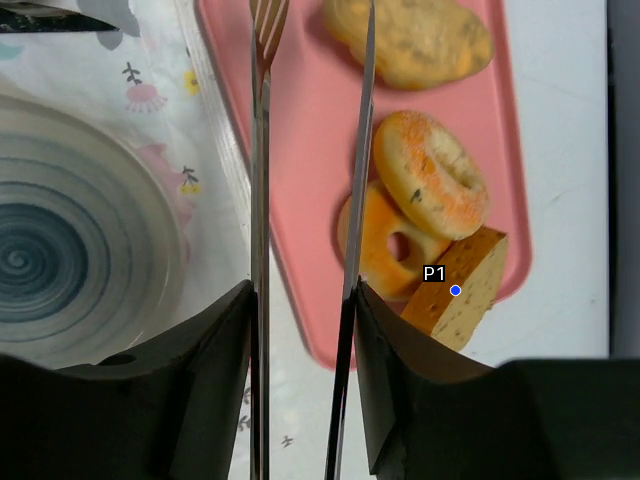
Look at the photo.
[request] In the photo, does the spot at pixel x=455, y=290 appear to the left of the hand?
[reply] no
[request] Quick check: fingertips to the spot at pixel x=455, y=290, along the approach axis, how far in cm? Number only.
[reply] 6.1
